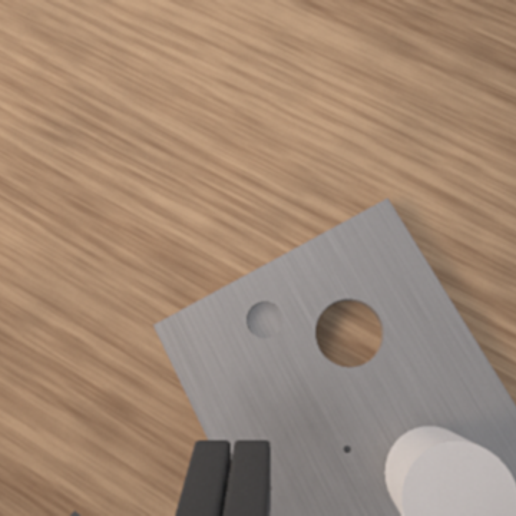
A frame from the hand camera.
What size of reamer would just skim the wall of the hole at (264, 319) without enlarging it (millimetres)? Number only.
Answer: 21
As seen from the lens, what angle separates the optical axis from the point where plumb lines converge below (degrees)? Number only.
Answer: 13
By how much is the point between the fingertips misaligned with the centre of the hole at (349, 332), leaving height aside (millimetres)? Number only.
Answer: 60
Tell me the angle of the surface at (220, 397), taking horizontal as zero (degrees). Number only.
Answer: 0
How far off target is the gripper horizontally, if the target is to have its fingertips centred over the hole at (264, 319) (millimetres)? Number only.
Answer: 51
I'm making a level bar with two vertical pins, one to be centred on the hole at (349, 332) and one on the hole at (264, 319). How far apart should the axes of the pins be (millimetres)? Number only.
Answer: 48
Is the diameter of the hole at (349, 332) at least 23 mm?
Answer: yes
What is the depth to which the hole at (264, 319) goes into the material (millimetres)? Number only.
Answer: 5
